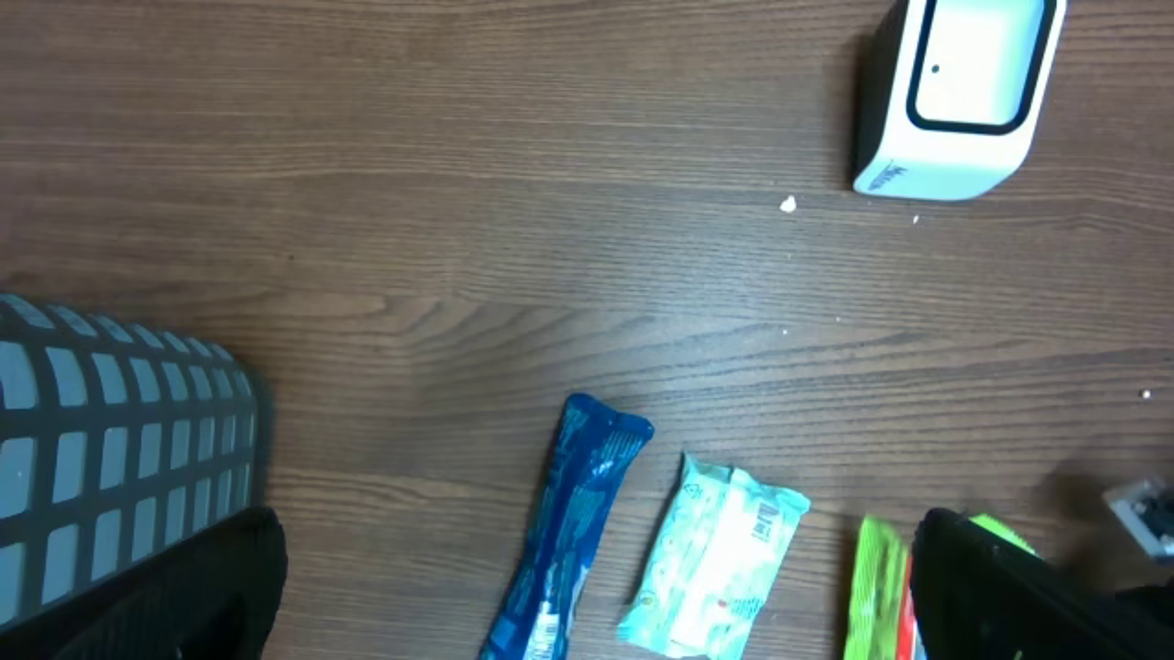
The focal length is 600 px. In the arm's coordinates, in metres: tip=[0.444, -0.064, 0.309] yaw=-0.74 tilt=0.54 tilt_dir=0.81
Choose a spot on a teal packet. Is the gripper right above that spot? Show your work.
Teal packet: pixel (730, 521)
Where the gripper would land: (582, 422)
Error right in the picture ≈ 0.094 m
Error up in the picture ≈ -0.059 m
Picture right, in the arm's axes = (cos(yaw), sin(yaw)) = (cos(-0.74), sin(-0.74)) = (0.738, -0.674)
Picture up, in the arm's axes = (-sin(yaw), cos(yaw)) = (0.674, 0.738)
Move = error right × picture right + error up × picture up = 0.094 × (0.738, -0.674) + (-0.059) × (0.674, 0.738) = (0.030, -0.107) m
Target = tip + move = (0.444, -0.064) + (0.030, -0.107) = (0.474, -0.171) m
Distance to move = √(0.030² + (-0.107)²) = 0.111 m
Lined up (within 0.02 m)? 0.111 ≥ 0.02, so no
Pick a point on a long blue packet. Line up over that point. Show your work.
Long blue packet: pixel (600, 440)
Where the gripper would land: (582, 422)
Error right in the picture ≈ 0.012 m
Error up in the picture ≈ -0.010 m
Picture right, in the arm's axes = (cos(yaw), sin(yaw)) = (cos(-0.74), sin(-0.74)) = (0.738, -0.674)
Picture up, in the arm's axes = (-sin(yaw), cos(yaw)) = (0.674, 0.738)
Move = error right × picture right + error up × picture up = 0.012 × (0.738, -0.674) + (-0.010) × (0.674, 0.738) = (0.002, -0.015) m
Target = tip + move = (0.444, -0.064) + (0.002, -0.015) = (0.446, -0.079) m
Distance to move = √(0.002² + (-0.015)²) = 0.015 m
Lined up to begin with (within 0.02 m)? 0.015 < 0.02, so yes
